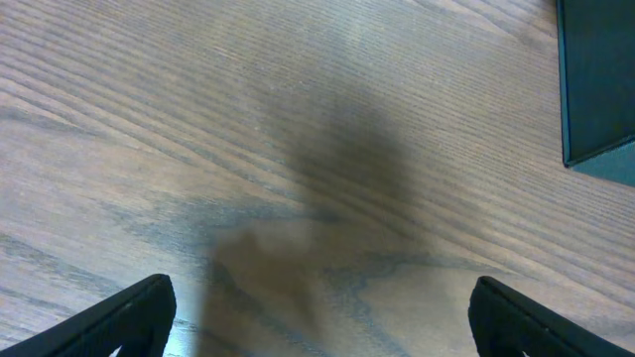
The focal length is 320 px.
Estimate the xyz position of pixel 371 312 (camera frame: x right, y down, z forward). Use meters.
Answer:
(0.028, 0.072, 0.173)

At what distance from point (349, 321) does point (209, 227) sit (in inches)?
3.56

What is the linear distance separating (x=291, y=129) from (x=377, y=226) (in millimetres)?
79

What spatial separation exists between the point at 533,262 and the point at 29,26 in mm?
341

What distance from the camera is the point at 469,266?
18.9 centimetres

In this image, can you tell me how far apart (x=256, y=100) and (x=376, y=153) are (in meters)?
0.082

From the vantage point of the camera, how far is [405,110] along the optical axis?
0.216m

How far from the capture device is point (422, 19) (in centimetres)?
24.4

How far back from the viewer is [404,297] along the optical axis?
7.03 inches

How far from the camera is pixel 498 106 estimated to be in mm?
229

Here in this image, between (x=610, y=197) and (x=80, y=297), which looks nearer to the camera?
(x=80, y=297)

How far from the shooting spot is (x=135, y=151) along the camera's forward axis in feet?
0.596

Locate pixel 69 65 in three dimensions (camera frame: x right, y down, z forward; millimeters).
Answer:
(-150, -68, 191)

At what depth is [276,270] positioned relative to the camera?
17.3cm

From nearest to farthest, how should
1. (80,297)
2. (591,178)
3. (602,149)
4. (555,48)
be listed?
(80,297)
(602,149)
(591,178)
(555,48)

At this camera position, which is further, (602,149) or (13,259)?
(602,149)

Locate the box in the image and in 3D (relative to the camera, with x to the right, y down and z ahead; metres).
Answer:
[598,89], at (0.185, -0.060, 0.212)

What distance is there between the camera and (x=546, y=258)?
198 mm
